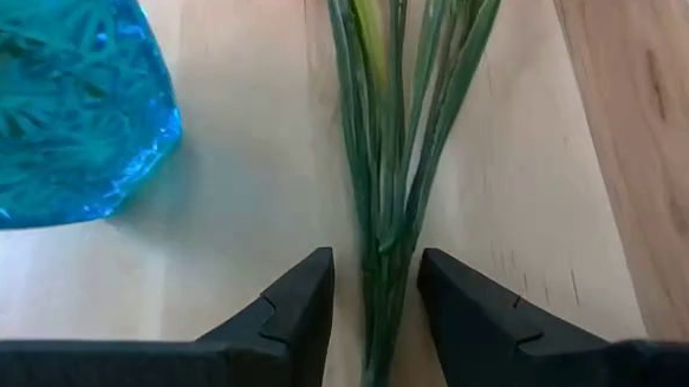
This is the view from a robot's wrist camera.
Q: Who's closer to the camera, the blue vase near [50, 104] or the green stems near [381, 163]?
A: the blue vase
Q: What's the camera's distance to point [520, 79] (cm)?
A: approximately 12.1 cm
Q: Tell which is farther away: point [84, 304] or point [82, 111].
A: point [84, 304]
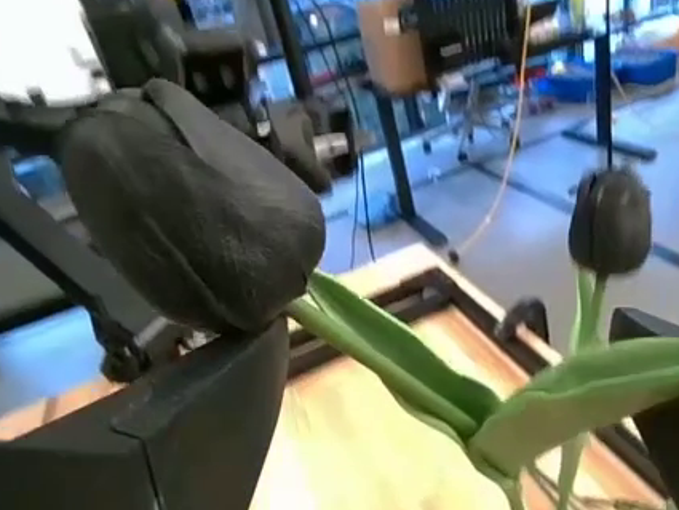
Q: Who's closer to the camera, the leaves near [588, 386] or point [660, 171]?
A: the leaves near [588, 386]
Q: What's the camera's distance to point [293, 355] (cm)?
A: approximately 67.8 cm
Q: Tell which is farther away: point [480, 426] or point [639, 247].
A: point [639, 247]
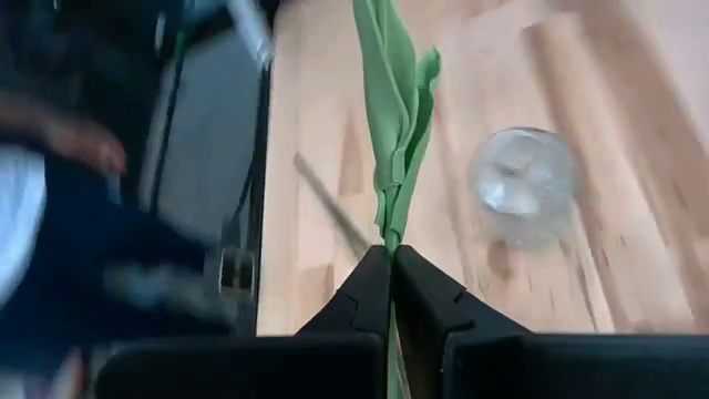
Q: Who's closer to the camera, the leaf near [389, 235] or point [244, 137]?
A: the leaf near [389, 235]
Q: What's the camera's distance to point [225, 192] (cm)?
A: approximately 46.0 cm
Q: Tell which is farther away: point [606, 307] or point [319, 299].
A: point [319, 299]
